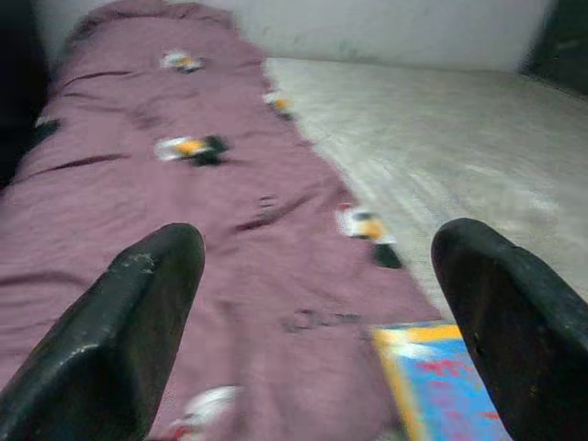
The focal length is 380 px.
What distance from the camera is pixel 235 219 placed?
483 millimetres

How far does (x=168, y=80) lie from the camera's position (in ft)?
2.811

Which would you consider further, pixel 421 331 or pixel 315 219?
pixel 315 219

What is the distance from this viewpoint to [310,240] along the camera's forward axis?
472 mm

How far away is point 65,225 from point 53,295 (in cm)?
12.0

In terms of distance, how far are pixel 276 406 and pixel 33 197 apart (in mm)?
442

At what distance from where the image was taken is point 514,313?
0.069 metres

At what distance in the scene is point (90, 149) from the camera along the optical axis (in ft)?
1.942

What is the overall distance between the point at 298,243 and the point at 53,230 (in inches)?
11.29

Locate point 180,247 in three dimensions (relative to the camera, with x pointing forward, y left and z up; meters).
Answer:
(0.087, 0.027, -0.007)

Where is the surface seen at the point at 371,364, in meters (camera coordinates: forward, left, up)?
(0.311, -0.062, -0.120)

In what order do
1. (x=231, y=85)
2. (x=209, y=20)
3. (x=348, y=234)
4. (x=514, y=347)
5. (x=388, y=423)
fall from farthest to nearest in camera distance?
(x=209, y=20), (x=231, y=85), (x=348, y=234), (x=388, y=423), (x=514, y=347)

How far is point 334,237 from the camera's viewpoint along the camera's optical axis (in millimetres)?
485

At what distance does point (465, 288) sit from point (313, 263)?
35.4 cm

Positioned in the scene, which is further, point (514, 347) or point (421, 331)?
point (421, 331)

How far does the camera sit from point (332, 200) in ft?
1.816

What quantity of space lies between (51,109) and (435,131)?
826 mm

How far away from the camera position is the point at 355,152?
0.754 m

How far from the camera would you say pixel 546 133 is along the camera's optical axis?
1.040 m

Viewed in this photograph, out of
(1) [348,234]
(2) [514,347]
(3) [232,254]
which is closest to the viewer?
(2) [514,347]

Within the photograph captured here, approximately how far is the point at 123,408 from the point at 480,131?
106.8 cm

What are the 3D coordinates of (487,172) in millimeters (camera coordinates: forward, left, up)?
(773, -392, 97)

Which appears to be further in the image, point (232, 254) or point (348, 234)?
point (348, 234)
